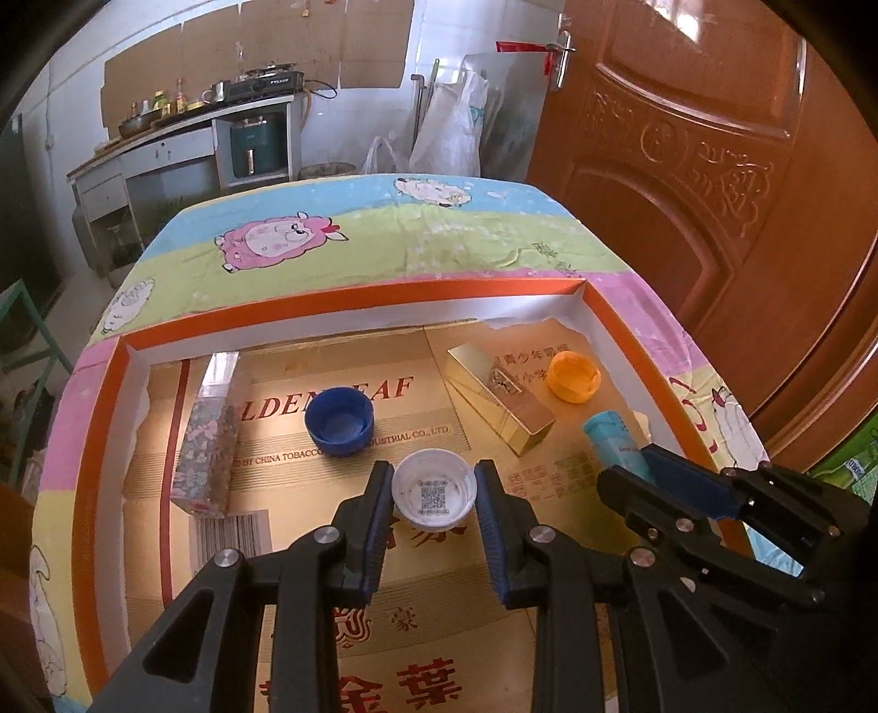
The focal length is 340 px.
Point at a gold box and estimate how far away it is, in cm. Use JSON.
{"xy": [499, 406], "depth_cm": 14.9}
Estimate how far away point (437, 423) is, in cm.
15.9
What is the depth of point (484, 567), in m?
0.12
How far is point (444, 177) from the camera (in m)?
0.41
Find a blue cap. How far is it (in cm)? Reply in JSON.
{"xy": [339, 420], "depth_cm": 14.6}
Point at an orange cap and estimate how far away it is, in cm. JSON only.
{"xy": [574, 376], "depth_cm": 17.6}
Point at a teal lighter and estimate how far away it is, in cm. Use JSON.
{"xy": [612, 441], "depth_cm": 13.4}
